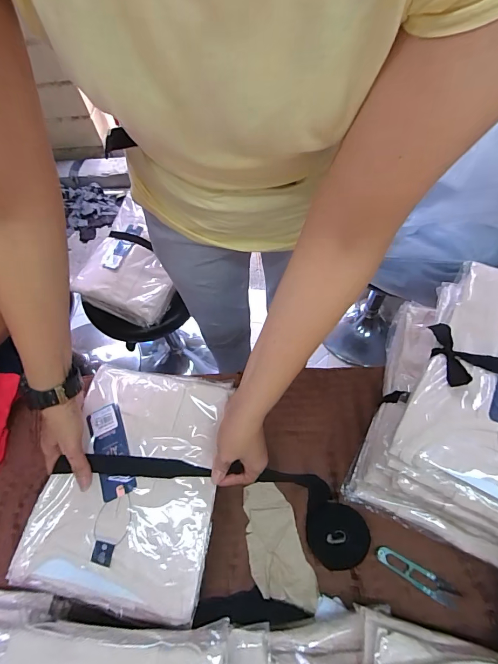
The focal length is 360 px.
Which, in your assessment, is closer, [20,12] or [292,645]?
[20,12]

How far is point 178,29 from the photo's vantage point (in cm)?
19.2

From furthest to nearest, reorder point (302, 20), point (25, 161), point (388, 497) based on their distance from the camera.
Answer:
point (388, 497) → point (25, 161) → point (302, 20)

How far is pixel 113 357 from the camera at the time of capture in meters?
1.206

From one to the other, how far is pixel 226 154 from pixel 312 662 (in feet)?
1.634

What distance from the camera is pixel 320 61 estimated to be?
203 millimetres

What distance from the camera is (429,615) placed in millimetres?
434

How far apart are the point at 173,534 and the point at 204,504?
0.156ft

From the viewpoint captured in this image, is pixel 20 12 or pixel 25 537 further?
pixel 25 537

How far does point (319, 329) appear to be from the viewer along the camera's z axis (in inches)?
14.30

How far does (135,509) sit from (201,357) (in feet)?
2.548

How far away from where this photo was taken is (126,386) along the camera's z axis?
1.688 feet

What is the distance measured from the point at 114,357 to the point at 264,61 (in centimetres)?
113.3

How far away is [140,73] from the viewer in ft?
0.727

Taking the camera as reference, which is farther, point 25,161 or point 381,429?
point 381,429

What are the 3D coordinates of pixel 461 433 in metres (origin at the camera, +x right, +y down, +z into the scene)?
(0.216, 0.103, 0.377)

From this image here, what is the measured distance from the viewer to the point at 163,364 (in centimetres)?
123.6

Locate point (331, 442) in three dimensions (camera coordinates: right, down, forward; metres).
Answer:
(0.119, 0.159, 0.532)

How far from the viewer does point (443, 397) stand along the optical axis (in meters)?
0.403

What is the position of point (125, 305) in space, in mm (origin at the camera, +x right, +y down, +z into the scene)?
(-260, -57, 747)

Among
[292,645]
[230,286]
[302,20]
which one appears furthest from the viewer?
[230,286]

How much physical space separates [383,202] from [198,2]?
0.536 ft

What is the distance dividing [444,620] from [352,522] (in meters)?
0.131
